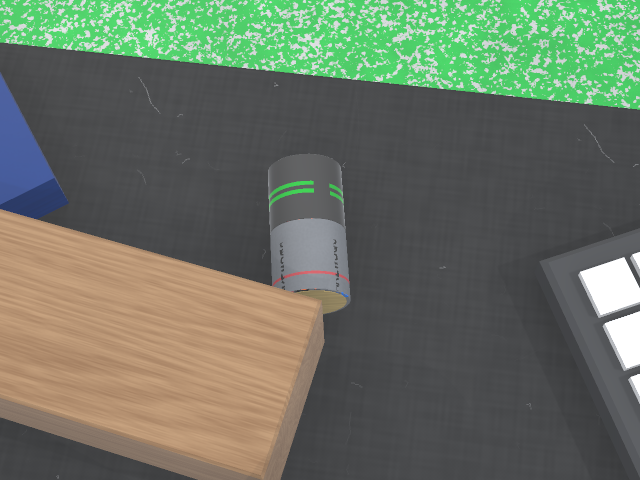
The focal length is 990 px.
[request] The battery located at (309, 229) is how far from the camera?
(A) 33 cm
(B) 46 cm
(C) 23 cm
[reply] (A)
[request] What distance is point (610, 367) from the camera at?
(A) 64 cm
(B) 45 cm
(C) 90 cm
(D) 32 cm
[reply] (D)
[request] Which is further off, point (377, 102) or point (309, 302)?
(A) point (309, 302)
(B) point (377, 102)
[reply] (B)
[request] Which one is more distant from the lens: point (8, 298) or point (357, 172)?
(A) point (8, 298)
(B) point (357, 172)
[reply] (B)
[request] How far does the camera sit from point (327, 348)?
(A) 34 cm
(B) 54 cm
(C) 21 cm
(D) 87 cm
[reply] (A)
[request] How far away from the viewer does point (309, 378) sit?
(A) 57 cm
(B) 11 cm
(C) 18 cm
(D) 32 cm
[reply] (D)
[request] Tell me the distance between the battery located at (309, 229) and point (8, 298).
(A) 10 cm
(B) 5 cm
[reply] (A)
